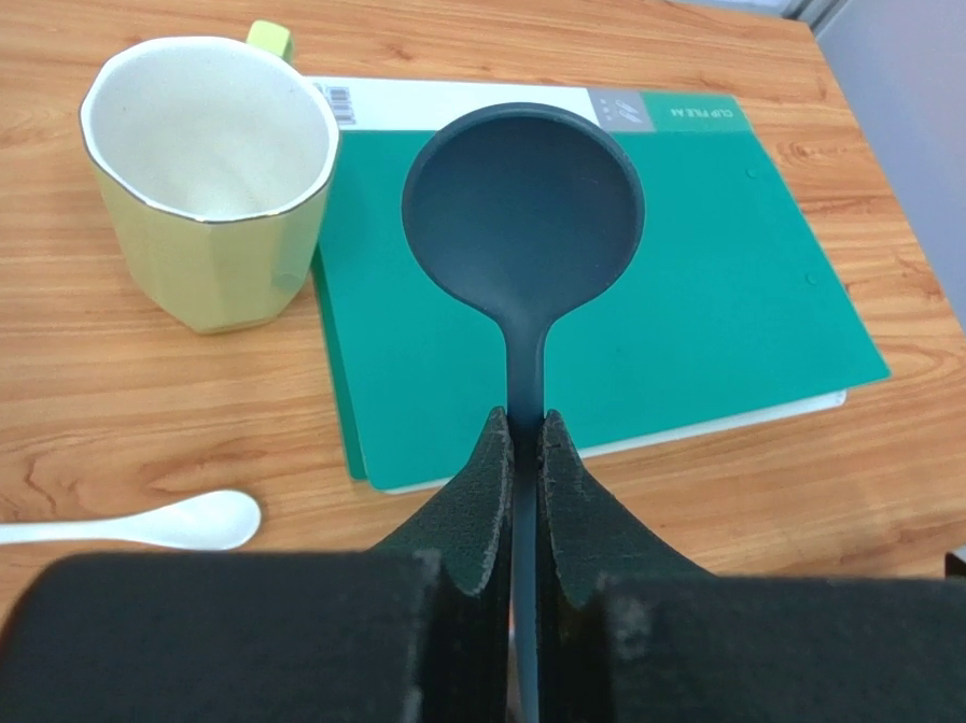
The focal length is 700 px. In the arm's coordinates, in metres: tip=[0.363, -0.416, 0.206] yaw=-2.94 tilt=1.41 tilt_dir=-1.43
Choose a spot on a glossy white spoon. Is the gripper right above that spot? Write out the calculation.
Glossy white spoon: pixel (75, 526)
Spot straight below the gripper: (372, 588)
Offset right in the picture ≈ -0.119 m
Offset up in the picture ≈ 0.012 m
Picture right, in the arm's axes = (cos(yaw), sin(yaw)) = (cos(-2.94), sin(-2.94)) = (-0.980, -0.200)
Picture up, in the arm's axes = (-sin(yaw), cos(yaw)) = (0.200, -0.980)
Move = offset right × picture right + offset up × picture up = -0.119 × (-0.980, -0.200) + 0.012 × (0.200, -0.980) = (0.119, 0.012) m
Goal = tip + move = (0.363, -0.416) + (0.119, 0.012) = (0.482, -0.404) m
Distance to move = √(0.119² + 0.012²) = 0.120 m
Lined up (within 0.02 m)? 0.120 ≥ 0.02, so no
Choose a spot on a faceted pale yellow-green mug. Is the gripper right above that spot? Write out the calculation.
Faceted pale yellow-green mug: pixel (207, 246)
Spot straight below the gripper: (372, 588)
Offset right in the picture ≈ -0.086 m
Offset up in the picture ≈ 0.089 m
Picture right, in the arm's axes = (cos(yaw), sin(yaw)) = (cos(-2.94), sin(-2.94)) = (-0.980, -0.200)
Picture up, in the arm's axes = (-sin(yaw), cos(yaw)) = (0.200, -0.980)
Move = offset right × picture right + offset up × picture up = -0.086 × (-0.980, -0.200) + 0.089 × (0.200, -0.980) = (0.102, -0.070) m
Goal = tip + move = (0.363, -0.416) + (0.102, -0.070) = (0.465, -0.486) m
Distance to move = √(0.102² + (-0.070)²) = 0.124 m
Lined up (within 0.02 m)? 0.124 ≥ 0.02, so no
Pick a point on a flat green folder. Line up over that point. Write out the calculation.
Flat green folder: pixel (689, 295)
Spot straight below the gripper: (372, 588)
Offset right in the picture ≈ 0.156 m
Offset up in the picture ≈ 0.171 m
Picture right, in the arm's axes = (cos(yaw), sin(yaw)) = (cos(-2.94), sin(-2.94)) = (-0.980, -0.200)
Picture up, in the arm's axes = (-sin(yaw), cos(yaw)) = (0.200, -0.980)
Move = offset right × picture right + offset up × picture up = 0.156 × (-0.980, -0.200) + 0.171 × (0.200, -0.980) = (-0.119, -0.199) m
Goal = tip + move = (0.363, -0.416) + (-0.119, -0.199) = (0.244, -0.615) m
Distance to move = √((-0.119)² + (-0.199)²) = 0.232 m
Already lined up (within 0.02 m)? 0.232 ≥ 0.02, so no
